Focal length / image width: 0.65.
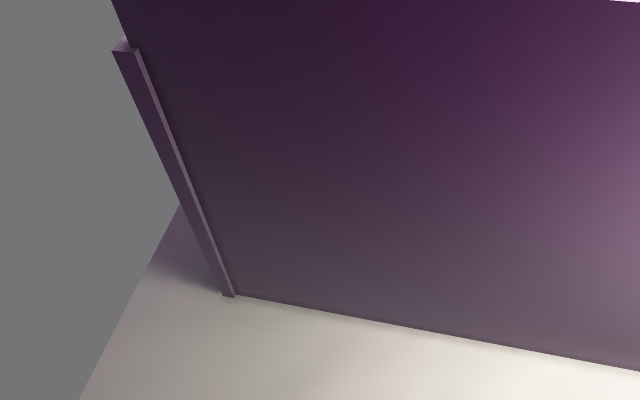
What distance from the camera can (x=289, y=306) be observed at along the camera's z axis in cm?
202.6

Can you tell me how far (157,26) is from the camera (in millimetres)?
945

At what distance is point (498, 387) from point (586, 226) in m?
0.95

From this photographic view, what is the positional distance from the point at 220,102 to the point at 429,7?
56.2cm

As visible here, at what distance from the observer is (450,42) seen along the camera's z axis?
2.737ft

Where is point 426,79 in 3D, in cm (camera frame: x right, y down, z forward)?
(23.1, -26.2, 91.0)

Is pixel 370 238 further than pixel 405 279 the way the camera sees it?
No

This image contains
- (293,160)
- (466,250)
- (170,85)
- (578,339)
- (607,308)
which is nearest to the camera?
(170,85)

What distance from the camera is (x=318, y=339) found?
6.318ft

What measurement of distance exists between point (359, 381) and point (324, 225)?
2.649 feet

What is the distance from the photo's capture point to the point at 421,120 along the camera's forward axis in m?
1.00

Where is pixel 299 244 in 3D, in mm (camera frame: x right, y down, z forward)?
(-77, 166, 1566)

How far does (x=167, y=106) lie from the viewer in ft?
3.73

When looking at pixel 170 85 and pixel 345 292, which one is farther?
pixel 345 292

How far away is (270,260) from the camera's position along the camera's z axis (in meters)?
1.71

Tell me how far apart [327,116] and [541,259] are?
841mm

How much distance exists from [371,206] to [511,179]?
404 millimetres

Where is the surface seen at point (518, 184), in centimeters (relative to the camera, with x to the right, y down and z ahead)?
(52.0, -4.1, 109.8)

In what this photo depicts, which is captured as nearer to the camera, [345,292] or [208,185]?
[208,185]

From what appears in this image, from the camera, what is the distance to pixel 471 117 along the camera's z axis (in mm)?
964

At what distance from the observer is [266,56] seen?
3.111ft

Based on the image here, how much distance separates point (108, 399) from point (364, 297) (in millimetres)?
1171

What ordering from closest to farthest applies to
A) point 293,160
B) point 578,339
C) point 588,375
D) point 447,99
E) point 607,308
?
1. point 447,99
2. point 293,160
3. point 607,308
4. point 578,339
5. point 588,375
